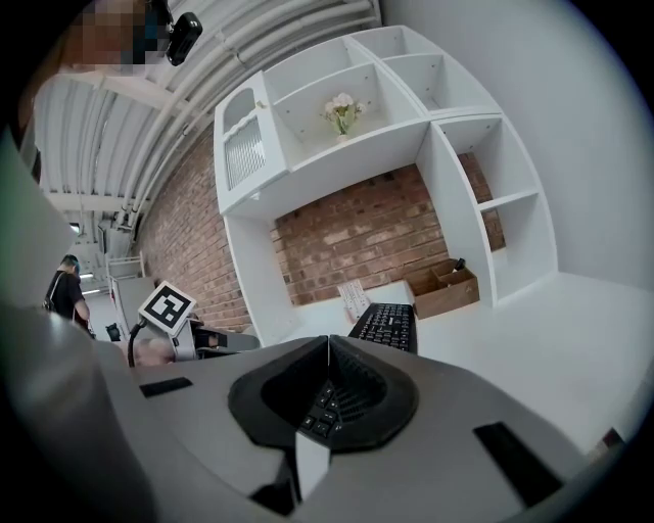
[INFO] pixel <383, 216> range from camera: 62.4 cm
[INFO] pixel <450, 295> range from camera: 35.9 cm
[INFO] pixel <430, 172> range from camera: 41.0 cm
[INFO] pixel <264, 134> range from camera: 39.3 cm
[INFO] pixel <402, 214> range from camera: 60.1 cm
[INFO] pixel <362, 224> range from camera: 65.4 cm
